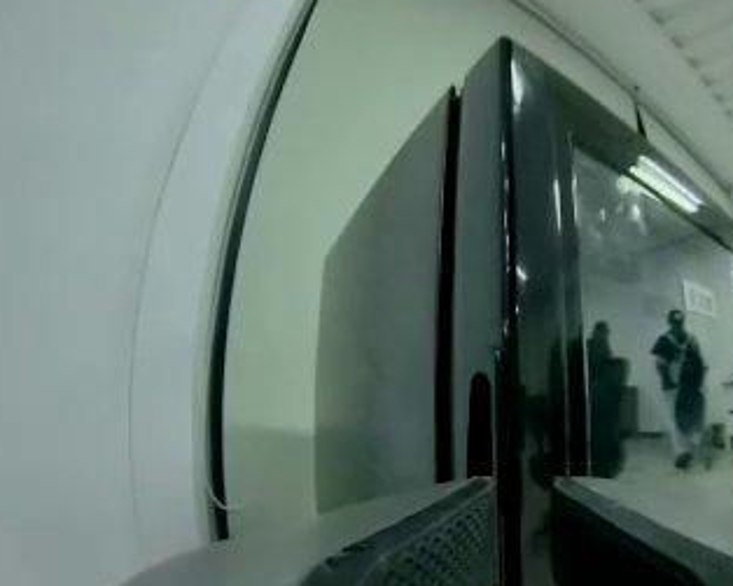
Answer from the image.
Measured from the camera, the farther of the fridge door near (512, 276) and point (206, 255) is point (206, 255).
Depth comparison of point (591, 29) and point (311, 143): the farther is point (591, 29).
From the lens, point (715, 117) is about 1.73 m away.
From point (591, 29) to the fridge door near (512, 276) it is 2.30 m.
